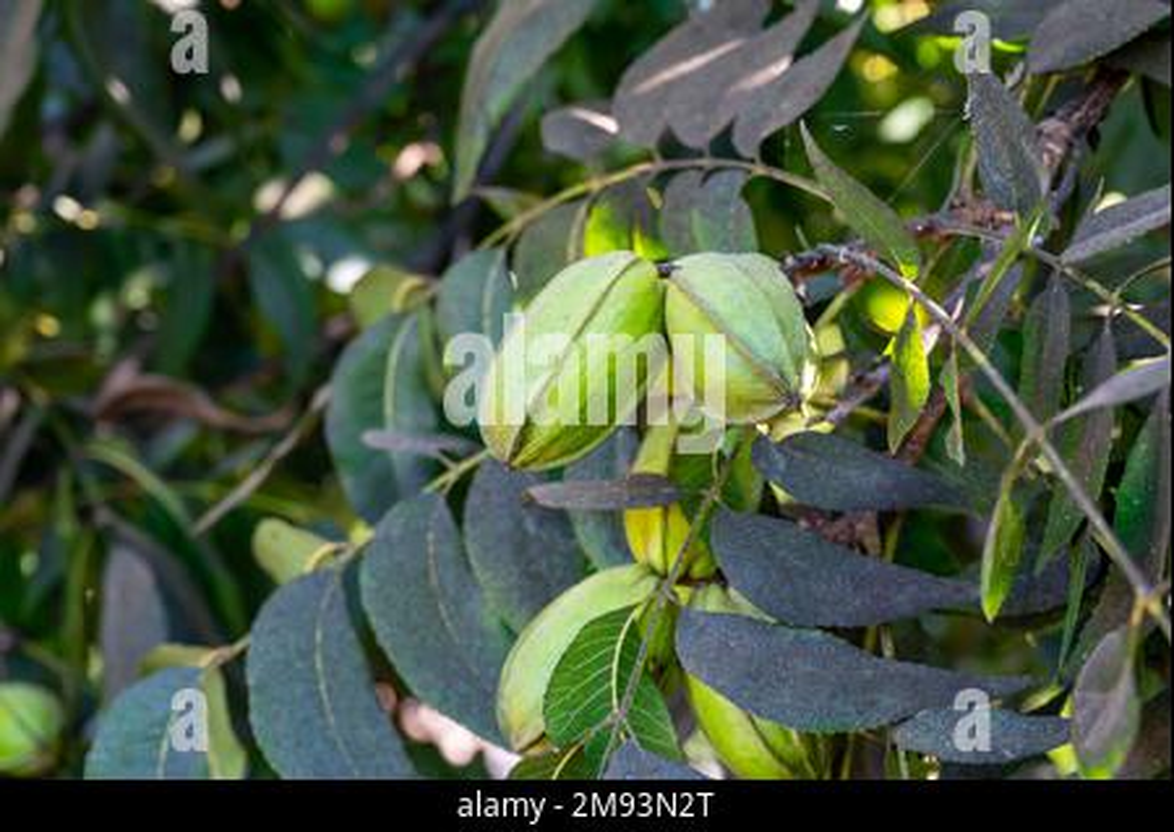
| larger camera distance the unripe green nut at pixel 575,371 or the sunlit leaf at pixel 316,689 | the sunlit leaf |
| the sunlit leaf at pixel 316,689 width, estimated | 0.030 m |
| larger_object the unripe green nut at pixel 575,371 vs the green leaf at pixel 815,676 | the green leaf |
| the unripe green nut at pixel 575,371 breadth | 0.029 m |
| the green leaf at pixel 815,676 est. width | 0.020 m |
